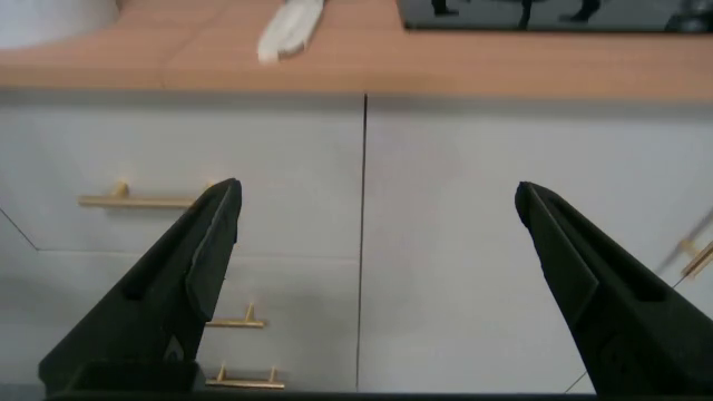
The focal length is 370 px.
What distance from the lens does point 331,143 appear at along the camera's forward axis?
0.338 metres

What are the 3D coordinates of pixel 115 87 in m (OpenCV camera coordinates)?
(-0.190, -0.090, 0.288)

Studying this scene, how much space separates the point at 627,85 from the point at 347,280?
386 mm

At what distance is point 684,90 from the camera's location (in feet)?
0.930

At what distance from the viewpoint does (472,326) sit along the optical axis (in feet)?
2.073

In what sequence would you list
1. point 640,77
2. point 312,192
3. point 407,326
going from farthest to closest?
1. point 407,326
2. point 312,192
3. point 640,77

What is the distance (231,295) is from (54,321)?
1.211ft

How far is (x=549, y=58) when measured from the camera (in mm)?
311

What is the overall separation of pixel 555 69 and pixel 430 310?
0.410m

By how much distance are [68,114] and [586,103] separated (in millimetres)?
444

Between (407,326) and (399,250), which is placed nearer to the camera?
(399,250)

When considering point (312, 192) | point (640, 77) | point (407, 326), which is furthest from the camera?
point (407, 326)

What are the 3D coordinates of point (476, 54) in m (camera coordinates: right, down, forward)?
(0.105, -0.125, 0.311)

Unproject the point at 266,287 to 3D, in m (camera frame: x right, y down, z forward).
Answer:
(-0.128, 0.130, 0.537)

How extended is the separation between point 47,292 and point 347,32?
60.0 centimetres

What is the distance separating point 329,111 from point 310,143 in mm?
39

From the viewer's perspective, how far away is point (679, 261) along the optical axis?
47.0cm

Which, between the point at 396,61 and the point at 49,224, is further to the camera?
the point at 49,224

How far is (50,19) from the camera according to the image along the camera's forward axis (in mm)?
307

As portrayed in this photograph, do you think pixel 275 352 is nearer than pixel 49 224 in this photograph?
No

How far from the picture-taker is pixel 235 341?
2.135ft

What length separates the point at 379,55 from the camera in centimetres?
30.1

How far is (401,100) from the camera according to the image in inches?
11.94
